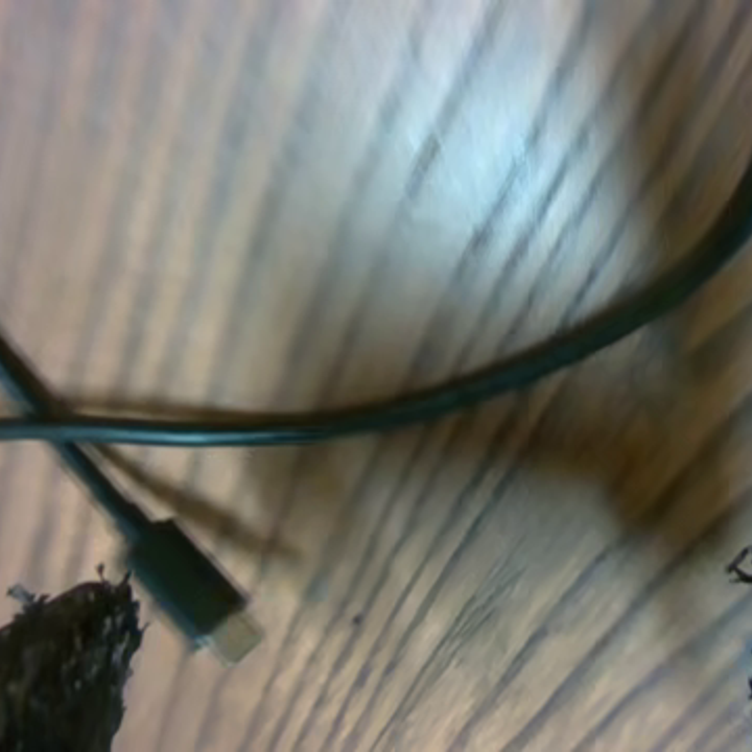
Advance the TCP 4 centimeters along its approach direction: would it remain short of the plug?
Nope
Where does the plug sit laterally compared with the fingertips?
4.6 centimeters left
